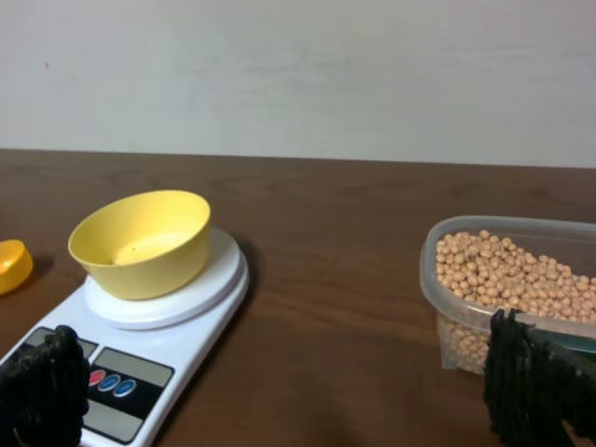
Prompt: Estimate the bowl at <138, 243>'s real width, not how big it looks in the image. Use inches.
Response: approx. 4.4 inches

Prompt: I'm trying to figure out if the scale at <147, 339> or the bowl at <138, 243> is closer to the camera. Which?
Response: the scale

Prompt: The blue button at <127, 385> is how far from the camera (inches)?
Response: approx. 10.8 inches

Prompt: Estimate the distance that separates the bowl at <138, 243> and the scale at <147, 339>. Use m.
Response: approx. 0.105 meters

